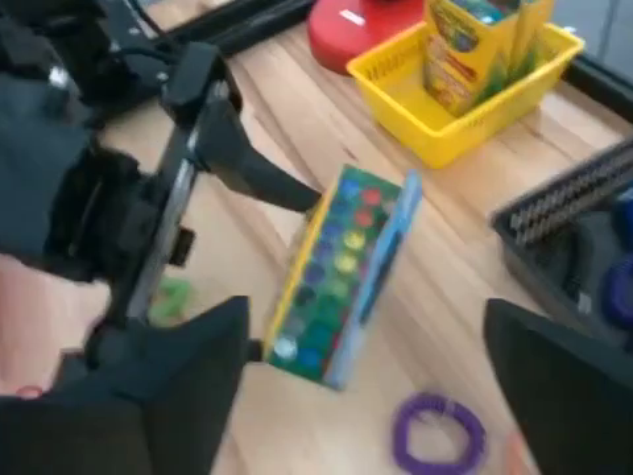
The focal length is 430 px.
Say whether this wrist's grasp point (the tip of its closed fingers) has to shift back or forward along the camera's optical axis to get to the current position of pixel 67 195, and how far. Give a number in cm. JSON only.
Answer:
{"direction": "forward", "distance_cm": 4.4}

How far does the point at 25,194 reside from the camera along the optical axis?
0.456 ft

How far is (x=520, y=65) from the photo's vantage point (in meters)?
0.326

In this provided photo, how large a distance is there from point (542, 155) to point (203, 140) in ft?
0.913

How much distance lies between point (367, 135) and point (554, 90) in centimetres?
17.3

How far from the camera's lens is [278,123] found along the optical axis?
0.415m

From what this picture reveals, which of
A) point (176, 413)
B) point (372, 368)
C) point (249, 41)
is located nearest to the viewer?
point (176, 413)

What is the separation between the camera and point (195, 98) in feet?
0.634

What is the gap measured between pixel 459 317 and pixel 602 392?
0.741ft

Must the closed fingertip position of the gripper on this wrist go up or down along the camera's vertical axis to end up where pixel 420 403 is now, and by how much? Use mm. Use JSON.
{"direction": "down", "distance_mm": 80}

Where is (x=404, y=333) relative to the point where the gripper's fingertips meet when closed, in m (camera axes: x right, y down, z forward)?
(0.044, 0.045, 0.176)

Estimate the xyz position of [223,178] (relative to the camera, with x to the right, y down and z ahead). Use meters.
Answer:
(-0.047, -0.030, 0.219)

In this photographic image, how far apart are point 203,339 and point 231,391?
0.020 metres

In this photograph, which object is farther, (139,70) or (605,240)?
(139,70)

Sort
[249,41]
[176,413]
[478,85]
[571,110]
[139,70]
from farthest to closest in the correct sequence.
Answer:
1. [249,41]
2. [139,70]
3. [571,110]
4. [478,85]
5. [176,413]

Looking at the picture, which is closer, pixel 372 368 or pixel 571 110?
pixel 372 368

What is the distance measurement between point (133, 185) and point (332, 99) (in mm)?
270

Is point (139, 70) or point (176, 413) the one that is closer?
point (176, 413)

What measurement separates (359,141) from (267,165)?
0.649 ft

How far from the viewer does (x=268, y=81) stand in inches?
17.84

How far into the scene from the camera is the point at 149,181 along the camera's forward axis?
0.661ft

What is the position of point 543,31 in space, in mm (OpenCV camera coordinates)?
(176, -160, 321)

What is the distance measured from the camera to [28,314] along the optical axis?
347mm

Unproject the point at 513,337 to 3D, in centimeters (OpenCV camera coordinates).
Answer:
(4.3, 2.2, 9.0)

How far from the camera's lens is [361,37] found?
418 mm

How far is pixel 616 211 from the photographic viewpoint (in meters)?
0.299

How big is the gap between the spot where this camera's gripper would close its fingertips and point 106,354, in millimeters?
125
